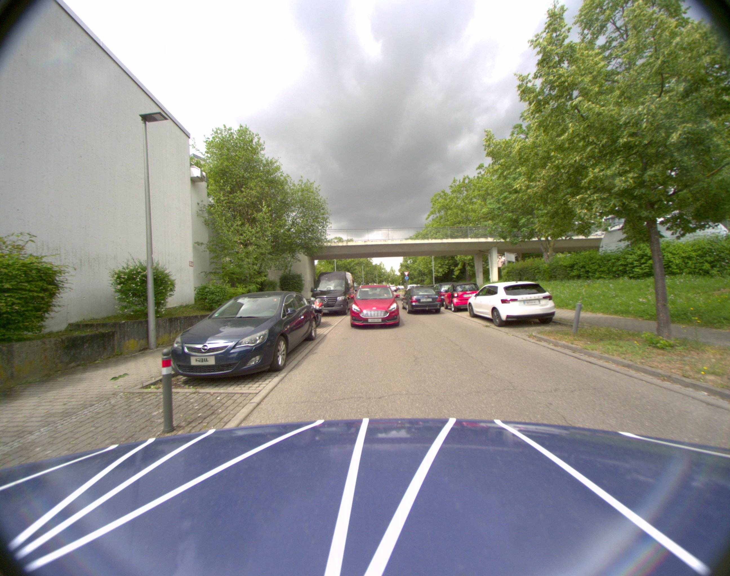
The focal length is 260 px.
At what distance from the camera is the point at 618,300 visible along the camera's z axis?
9.54 metres

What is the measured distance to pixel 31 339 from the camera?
14.8 feet

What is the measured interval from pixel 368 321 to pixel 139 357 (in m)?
6.49

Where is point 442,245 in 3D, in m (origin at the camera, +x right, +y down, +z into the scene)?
(7.42, -4.48, 25.09)

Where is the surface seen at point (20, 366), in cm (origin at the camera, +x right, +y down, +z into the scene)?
(-581, 127, 431)

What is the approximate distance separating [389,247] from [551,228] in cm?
1911

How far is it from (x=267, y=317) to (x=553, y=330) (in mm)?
8754

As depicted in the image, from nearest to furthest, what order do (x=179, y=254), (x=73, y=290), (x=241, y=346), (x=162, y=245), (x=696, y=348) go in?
(x=241, y=346) → (x=696, y=348) → (x=73, y=290) → (x=162, y=245) → (x=179, y=254)

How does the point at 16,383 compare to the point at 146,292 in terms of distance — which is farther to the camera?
the point at 146,292

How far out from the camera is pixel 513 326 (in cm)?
897

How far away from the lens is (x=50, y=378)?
15.4 feet

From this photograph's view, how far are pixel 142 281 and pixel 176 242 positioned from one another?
164 inches

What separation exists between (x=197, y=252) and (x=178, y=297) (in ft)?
14.9

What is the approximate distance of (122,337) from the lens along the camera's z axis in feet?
19.5

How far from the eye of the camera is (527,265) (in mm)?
17996

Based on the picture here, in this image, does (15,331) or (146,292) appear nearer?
(15,331)

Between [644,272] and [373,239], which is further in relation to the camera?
[373,239]

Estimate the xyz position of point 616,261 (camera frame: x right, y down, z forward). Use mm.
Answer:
(11421, -1314, 11683)

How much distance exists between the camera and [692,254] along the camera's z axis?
29.7ft

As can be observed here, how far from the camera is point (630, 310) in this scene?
837 centimetres

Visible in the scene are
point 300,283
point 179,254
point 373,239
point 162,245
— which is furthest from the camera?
point 373,239

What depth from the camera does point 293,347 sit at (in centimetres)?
562

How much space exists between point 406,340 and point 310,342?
2816mm
